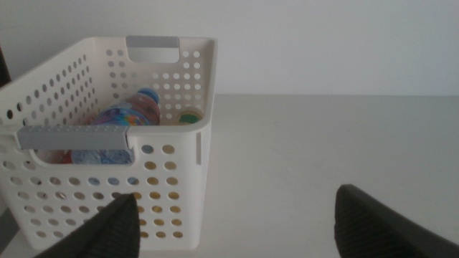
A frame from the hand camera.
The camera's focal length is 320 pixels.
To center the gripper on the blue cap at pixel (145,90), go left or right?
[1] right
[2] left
[2] left
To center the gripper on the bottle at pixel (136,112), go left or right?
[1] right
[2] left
[2] left
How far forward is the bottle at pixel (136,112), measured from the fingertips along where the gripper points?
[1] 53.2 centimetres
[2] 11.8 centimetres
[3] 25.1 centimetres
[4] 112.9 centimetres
[3] 25.1 centimetres
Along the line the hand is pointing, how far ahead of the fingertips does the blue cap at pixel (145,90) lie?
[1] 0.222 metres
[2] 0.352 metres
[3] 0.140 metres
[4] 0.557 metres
[2] 0.352 metres
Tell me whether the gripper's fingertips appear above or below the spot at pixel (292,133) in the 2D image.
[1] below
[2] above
[1] below
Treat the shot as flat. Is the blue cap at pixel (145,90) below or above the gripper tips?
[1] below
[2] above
[2] above
